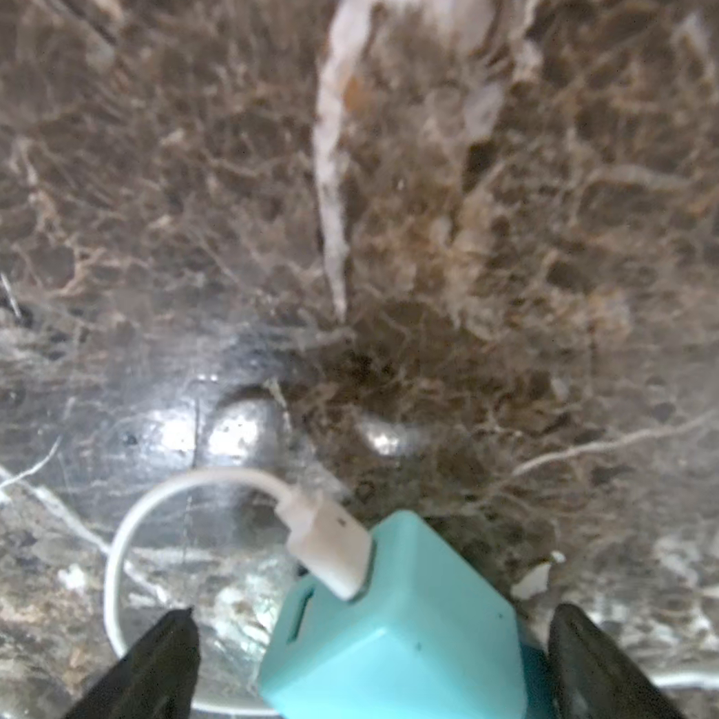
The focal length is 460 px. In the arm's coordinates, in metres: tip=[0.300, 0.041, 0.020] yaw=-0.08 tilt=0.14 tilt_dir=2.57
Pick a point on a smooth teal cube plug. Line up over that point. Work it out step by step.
Smooth teal cube plug: at (412, 668)
Where the gripper would land: (374, 632)
Gap right in the picture: about 0.008 m
Gap up in the picture: about 0.011 m, after correcting for the viewing angle (in raw pixels, the point is below the landing spot)
Picture right, in the arm's axes = (cos(yaw), sin(yaw)) = (cos(-0.08), sin(-0.08)) = (0.997, -0.080)
Picture up, in the arm's axes = (-sin(yaw), cos(yaw)) = (0.080, 0.997)
Move = gap right * picture right + gap up * picture up = 0.008 * (0.997, -0.080) + 0.011 * (0.080, 0.997) = (0.009, 0.010) m
New position = tip + move = (0.300, 0.041) + (0.009, 0.010) = (0.309, 0.051) m
Distance to move = sqrt(0.009^2 + 0.010^2) = 0.013 m
Lined up already (within 0.02 m)? 0.013 < 0.02, so yes
